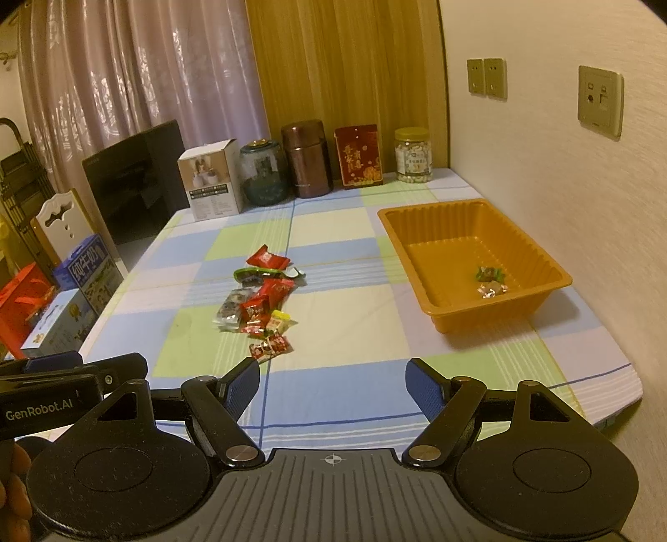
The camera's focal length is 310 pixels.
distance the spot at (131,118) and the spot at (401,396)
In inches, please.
about 75.0 inches
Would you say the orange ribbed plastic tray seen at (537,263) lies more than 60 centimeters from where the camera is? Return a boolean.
false
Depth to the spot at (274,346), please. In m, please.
about 0.389 meters
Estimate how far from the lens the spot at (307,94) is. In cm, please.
about 71.0 centimeters
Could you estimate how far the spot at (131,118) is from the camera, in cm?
about 130.9 centimeters
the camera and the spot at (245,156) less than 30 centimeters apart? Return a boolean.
false
